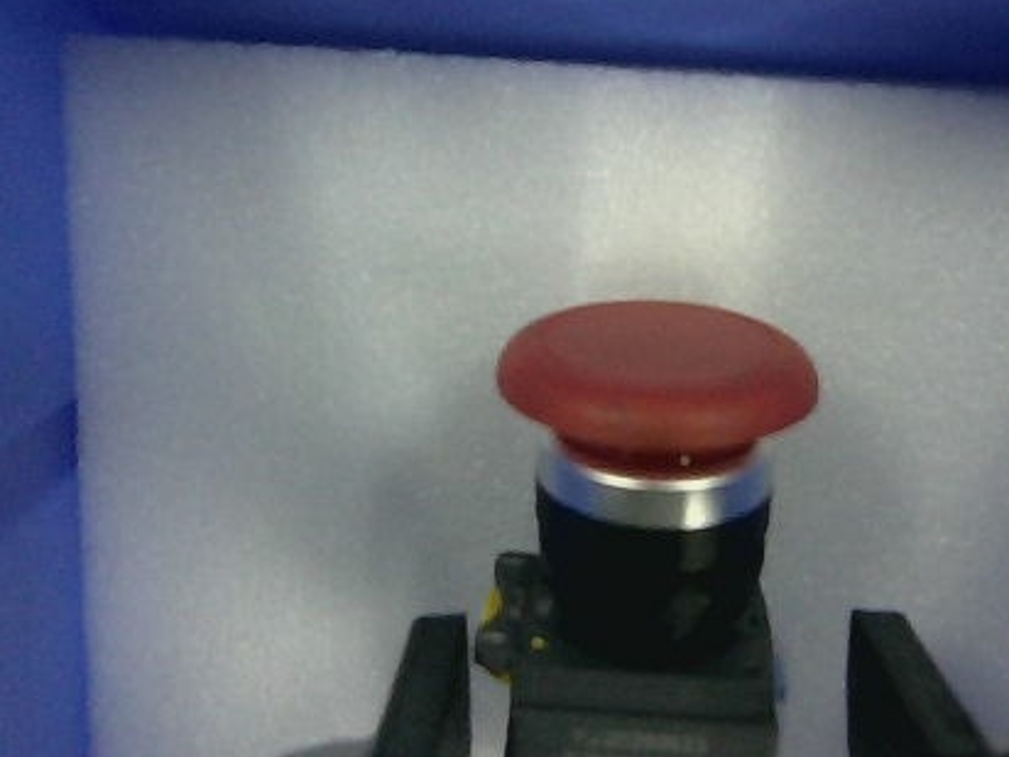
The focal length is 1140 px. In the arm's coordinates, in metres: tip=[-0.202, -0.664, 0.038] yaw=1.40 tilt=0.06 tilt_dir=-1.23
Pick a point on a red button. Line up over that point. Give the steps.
Red button: pixel (642, 383)
Going straight down, the gripper lands at: (656, 677)
Gap right in the image: about -0.001 m
Gap up in the image: about 0.048 m
Image right, in the arm's axes = (cos(yaw), sin(yaw)) = (cos(1.40), sin(1.40)) = (0.170, 0.985)
Image up, in the arm's axes = (-sin(yaw), cos(yaw)) = (-0.985, 0.170)
Move = gap right * image right + gap up * image up = -0.001 * (0.170, 0.985) + 0.048 * (-0.985, 0.170) = (-0.047, 0.007) m
Target = tip + move = (-0.202, -0.664) + (-0.047, 0.007) = (-0.249, -0.657) m
Distance to move = sqrt((-0.047)^2 + 0.007^2) = 0.048 m
Lined up before moving (within 0.02 m)? 0.048 >= 0.02, so no
